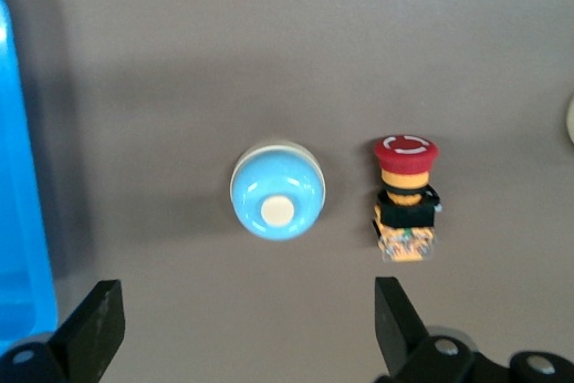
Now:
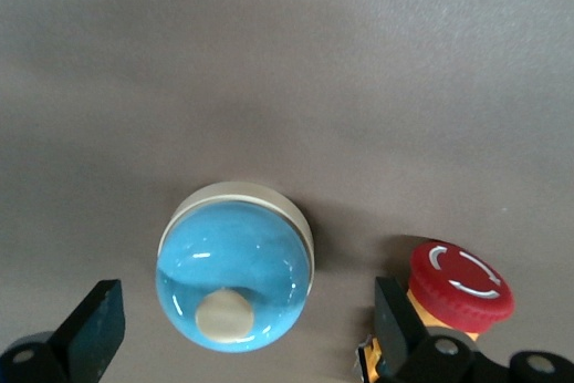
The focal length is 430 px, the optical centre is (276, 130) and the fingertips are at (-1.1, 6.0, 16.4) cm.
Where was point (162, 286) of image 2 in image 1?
[237, 209]
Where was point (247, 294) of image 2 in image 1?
[286, 197]
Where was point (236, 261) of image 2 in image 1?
[274, 181]
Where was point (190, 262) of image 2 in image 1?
[249, 191]
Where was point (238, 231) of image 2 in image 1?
[270, 165]
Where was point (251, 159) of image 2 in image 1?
[265, 126]
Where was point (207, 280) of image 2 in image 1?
[261, 196]
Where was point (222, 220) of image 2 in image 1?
[260, 163]
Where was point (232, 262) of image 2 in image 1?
[272, 182]
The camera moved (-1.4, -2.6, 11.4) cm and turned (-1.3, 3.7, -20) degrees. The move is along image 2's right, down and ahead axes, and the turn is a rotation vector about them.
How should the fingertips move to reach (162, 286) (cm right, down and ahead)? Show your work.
Match in image 1: (237, 209)
Lens distortion: small
With the camera's turn undone = (237, 209) rotated by (1.3, -3.7, 20) degrees = (186, 177)
Shift in y = 177 - 286 = -109 px
Pixels from centre = 177 - 130 = 47 px
Depth = (focal length * move down - pixels from centre * move ahead) / shift = (430 * (-2.6) - 47 * 11.4) / (-109) = (-1118 - 535.8) / (-109) = -1653.8 / (-109) = 15.2 cm
Right of the camera = (x - centre x) * depth / focal length = (162 - 276) * 15.2 / 430 = -4.0 cm
Down from the camera = (y - centre y) * depth / focal length = (286 - 130) * 15.2 / 430 = 5.5 cm
From the fingertips = (right, down, depth) - fingertips = (-4.0, 5.5, 15.2) - (-1.1, 6.0, 16.4) = (-2.9, -0.5, -1.2) cm
Between the fingers? maybe
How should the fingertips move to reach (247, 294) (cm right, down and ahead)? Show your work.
Match in image 1: (286, 197)
Lens distortion: small
With the camera's turn undone = (286, 197) rotated by (1.3, -3.7, 20) degrees = (237, 182)
Shift in y = 182 - 294 = -112 px
Pixels from centre = 182 - 130 = 52 px
Depth = (focal length * move down - pixels from centre * move ahead) / shift = (430 * (-2.6) - 52 * 11.4) / (-112) = (-1118 - 592.8) / (-112) = -1710.8 / (-112) = 15.3 cm
Right of the camera = (x - centre x) * depth / focal length = (247 - 276) * 15.3 / 430 = -1.0 cm
Down from the camera = (y - centre y) * depth / focal length = (294 - 130) * 15.3 / 430 = 5.8 cm
From the fingertips = (right, down, depth) - fingertips = (-1.0, 5.8, 15.3) - (-1.1, 6.0, 16.4) = (0.1, -0.2, -1.1) cm
Between the fingers? yes
